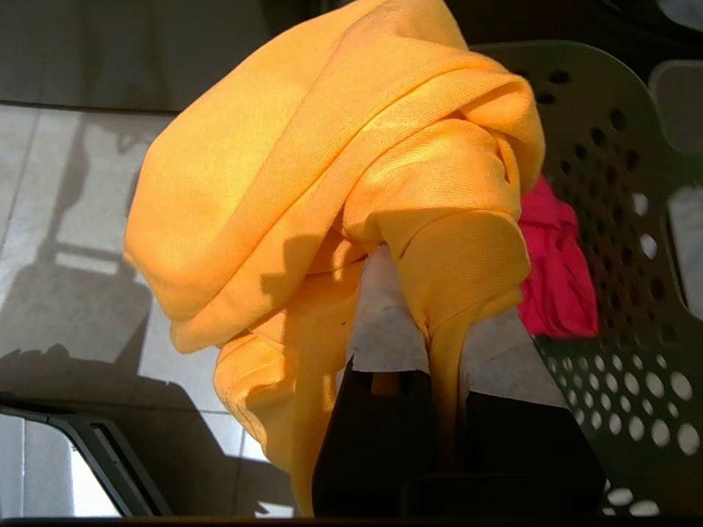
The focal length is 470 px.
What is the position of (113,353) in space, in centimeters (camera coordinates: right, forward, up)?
(-30.7, 64.0, -11.7)

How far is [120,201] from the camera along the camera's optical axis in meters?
0.69

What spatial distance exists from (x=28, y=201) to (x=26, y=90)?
0.15 metres

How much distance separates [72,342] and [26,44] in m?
0.37

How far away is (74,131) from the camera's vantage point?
0.73 meters

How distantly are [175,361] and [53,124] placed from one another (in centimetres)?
40.4

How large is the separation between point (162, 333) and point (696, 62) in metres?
0.75

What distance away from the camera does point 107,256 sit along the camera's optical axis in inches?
26.58

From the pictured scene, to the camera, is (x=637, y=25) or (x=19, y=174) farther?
(x=19, y=174)

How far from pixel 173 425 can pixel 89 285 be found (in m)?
0.22

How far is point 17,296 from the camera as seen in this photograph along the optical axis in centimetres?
66.5

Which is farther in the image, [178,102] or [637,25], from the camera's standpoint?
[178,102]

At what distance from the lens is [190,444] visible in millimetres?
607

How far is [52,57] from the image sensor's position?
0.62 metres

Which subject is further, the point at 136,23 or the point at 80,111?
the point at 80,111

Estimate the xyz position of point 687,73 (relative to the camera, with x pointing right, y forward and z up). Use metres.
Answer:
(0.401, 0.527, 0.227)

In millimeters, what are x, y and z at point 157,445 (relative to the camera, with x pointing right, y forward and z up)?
(-240, 608, -227)

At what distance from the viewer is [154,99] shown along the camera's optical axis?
71.6 centimetres

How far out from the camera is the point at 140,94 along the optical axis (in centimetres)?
69.9

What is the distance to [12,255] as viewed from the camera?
26.79 inches
